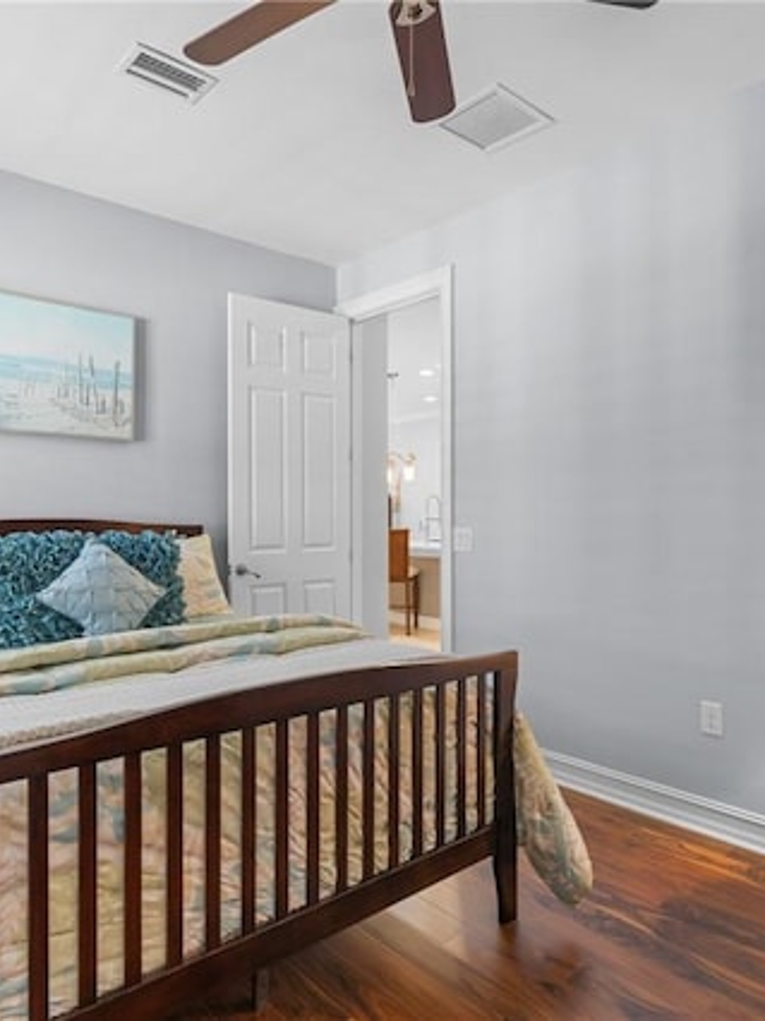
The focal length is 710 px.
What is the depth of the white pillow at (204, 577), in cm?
310.0
